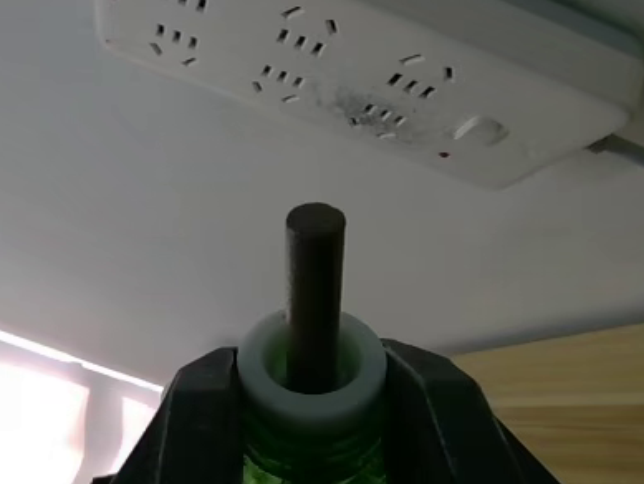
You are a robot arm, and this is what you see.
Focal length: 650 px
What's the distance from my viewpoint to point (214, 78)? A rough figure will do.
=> 245 mm.
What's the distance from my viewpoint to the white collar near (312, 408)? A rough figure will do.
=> 80 mm.
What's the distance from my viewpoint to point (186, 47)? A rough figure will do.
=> 229 mm.
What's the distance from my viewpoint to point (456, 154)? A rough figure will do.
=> 266 mm.
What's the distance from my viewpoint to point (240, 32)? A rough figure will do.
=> 217 mm.
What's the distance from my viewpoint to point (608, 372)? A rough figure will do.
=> 446 mm.
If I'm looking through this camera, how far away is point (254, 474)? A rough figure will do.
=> 85 mm.
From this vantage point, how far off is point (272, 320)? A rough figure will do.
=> 93 mm.
